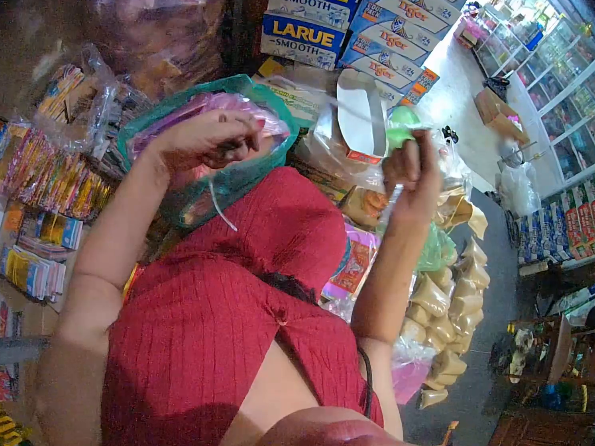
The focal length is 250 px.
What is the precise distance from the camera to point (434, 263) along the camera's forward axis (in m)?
0.858

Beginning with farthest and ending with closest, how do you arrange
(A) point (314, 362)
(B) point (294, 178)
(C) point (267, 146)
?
(B) point (294, 178), (C) point (267, 146), (A) point (314, 362)

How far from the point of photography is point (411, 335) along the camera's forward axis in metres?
0.848

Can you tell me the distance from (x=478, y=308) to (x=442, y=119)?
4.935 ft

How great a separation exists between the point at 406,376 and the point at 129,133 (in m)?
1.174

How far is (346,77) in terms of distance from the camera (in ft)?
2.034

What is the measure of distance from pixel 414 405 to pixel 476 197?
143.4 centimetres

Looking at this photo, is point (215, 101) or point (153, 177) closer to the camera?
point (153, 177)

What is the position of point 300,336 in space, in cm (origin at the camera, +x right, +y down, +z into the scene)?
(0.4, 10.2, 20.6)

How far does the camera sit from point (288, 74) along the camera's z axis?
0.629 m

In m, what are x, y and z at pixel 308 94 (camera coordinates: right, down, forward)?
(0.033, -0.354, 0.610)

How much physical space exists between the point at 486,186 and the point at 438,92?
2.988 feet

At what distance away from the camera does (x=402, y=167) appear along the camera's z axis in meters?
0.265

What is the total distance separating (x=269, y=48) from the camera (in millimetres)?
609

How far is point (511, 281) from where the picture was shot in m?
1.136

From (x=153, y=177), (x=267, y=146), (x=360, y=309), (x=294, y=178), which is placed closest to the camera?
(x=153, y=177)

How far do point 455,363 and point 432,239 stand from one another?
23.39 inches

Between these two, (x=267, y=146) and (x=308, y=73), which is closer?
(x=267, y=146)

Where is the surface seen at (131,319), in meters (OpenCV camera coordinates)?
(-0.137, 0.080, 0.158)

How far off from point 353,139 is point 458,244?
0.978m

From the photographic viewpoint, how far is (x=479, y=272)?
0.905 meters

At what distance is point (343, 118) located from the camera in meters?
0.581

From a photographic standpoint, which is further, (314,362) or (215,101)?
(215,101)
